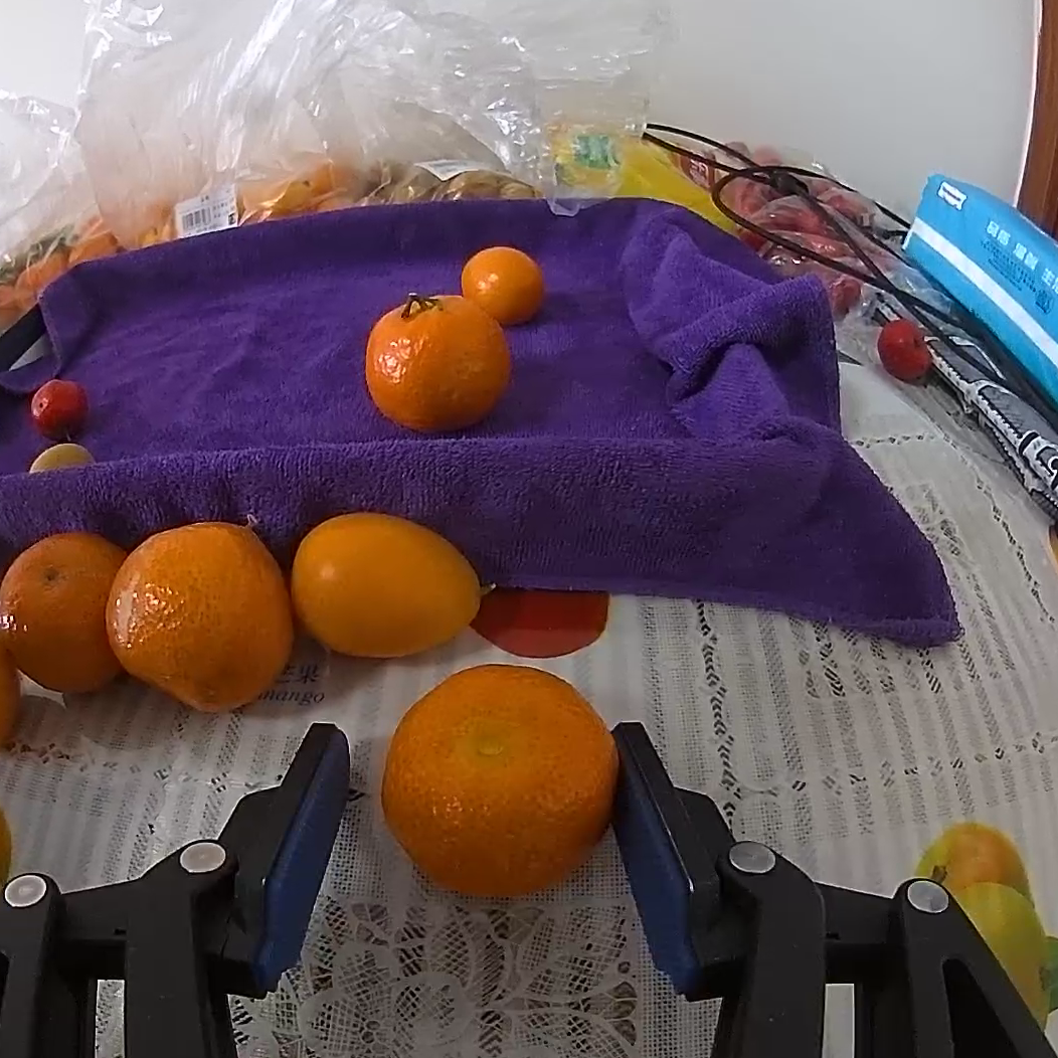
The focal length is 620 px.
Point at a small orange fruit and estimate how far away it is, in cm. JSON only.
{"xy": [503, 761], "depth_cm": 9.5}
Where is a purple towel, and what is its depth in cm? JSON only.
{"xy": [660, 449], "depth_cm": 12.7}
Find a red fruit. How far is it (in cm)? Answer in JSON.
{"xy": [905, 358], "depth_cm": 20.8}
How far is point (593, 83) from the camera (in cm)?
22.3
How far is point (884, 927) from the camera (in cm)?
6.1
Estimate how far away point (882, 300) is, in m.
0.222
